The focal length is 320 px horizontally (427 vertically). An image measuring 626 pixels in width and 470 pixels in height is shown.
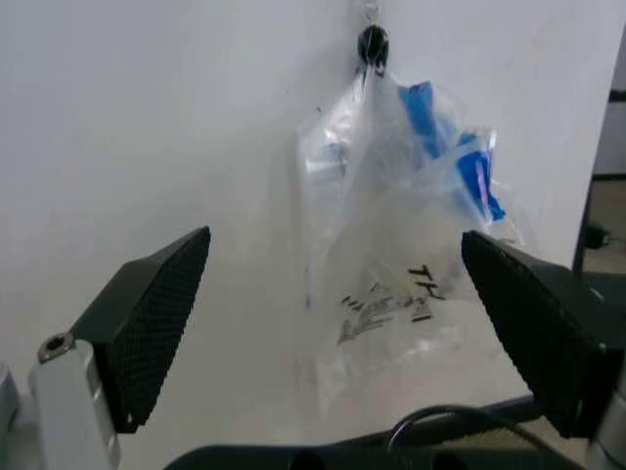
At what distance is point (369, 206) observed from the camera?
0.513 meters

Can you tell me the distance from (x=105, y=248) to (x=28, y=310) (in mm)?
126

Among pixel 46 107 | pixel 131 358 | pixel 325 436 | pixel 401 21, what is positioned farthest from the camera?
pixel 325 436

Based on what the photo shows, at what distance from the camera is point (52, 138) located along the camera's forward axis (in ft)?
1.356

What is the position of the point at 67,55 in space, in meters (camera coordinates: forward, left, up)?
(0.399, 0.310, 0.174)

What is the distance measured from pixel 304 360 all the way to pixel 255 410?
11.5 cm

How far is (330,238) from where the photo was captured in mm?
475

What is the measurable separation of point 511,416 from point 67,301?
92.9 cm

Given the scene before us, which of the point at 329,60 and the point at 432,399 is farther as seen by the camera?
the point at 432,399

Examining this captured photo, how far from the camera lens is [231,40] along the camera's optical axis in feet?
1.452

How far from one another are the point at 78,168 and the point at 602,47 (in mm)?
916

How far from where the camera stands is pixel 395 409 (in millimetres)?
667

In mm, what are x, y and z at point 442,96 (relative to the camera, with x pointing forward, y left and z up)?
(540, -224, 181)

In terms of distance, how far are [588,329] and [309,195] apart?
0.375 meters

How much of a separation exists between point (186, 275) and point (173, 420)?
1.758 feet

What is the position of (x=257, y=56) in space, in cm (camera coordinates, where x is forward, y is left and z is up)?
(45.6, 7.7, 19.6)

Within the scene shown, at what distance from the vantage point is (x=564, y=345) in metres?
0.077

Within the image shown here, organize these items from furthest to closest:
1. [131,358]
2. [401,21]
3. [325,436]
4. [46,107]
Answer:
1. [325,436]
2. [401,21]
3. [46,107]
4. [131,358]

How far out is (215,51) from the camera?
44.1 cm

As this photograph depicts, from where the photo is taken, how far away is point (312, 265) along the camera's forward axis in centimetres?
46.8

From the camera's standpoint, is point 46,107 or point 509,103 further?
point 509,103

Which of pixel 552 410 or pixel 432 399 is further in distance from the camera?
pixel 432 399

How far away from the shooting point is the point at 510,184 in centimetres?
61.8
